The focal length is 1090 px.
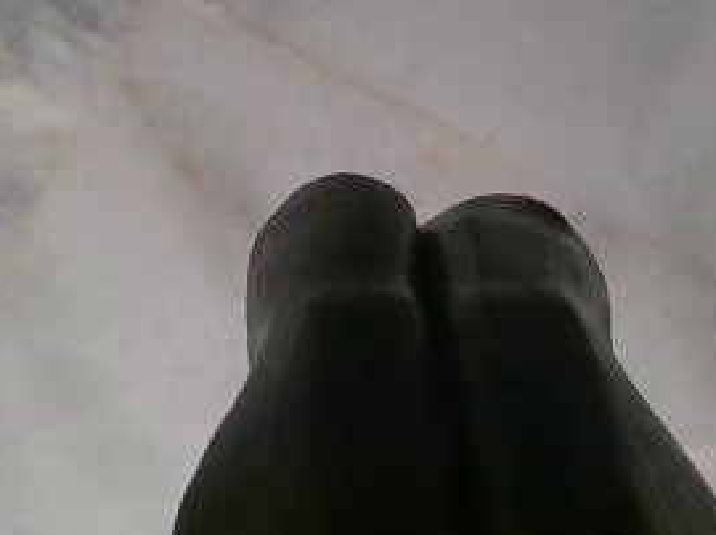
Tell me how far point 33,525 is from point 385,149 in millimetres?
343

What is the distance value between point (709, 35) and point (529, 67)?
0.101m

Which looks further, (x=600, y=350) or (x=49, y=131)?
(x=49, y=131)

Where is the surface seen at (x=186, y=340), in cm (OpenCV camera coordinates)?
(-10.9, 4.5, 68.7)

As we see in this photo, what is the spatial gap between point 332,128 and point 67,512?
30.8 cm

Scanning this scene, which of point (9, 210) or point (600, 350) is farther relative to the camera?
point (9, 210)

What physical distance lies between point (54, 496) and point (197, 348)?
144mm

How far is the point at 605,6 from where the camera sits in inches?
24.09

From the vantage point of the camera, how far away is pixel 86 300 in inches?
27.51

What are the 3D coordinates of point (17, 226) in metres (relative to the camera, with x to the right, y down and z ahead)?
(-0.224, -0.027, 0.704)

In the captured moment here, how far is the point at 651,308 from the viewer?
0.627 meters

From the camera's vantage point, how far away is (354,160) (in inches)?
25.63

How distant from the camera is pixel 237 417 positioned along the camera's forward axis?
3.04 inches

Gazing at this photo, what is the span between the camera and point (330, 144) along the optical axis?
2.143 feet

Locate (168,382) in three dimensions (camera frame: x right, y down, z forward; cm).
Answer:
(-12.1, 7.3, 69.3)

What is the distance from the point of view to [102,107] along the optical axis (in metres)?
0.682

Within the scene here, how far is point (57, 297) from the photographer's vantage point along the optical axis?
0.703 metres

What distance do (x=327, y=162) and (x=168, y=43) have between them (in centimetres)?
12.7

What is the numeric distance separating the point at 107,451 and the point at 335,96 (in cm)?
27.3

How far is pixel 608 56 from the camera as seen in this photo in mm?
615
